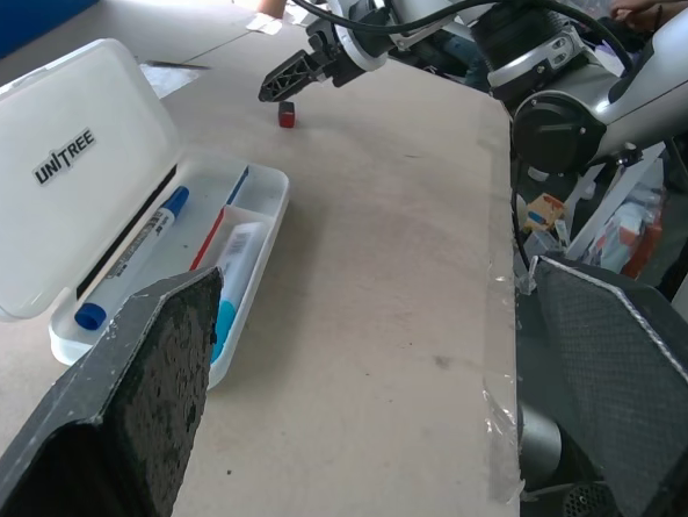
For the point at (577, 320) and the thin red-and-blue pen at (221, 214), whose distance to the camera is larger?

the thin red-and-blue pen at (221, 214)

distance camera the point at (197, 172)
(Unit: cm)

Around 34.0 cm.

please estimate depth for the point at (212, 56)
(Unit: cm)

The camera is 52.7 cm from the point at (212, 56).

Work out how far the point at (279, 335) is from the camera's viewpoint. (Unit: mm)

Approximately 256 mm.

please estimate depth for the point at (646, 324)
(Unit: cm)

Its depth is about 6.6 cm.

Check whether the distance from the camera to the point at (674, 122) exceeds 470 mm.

no

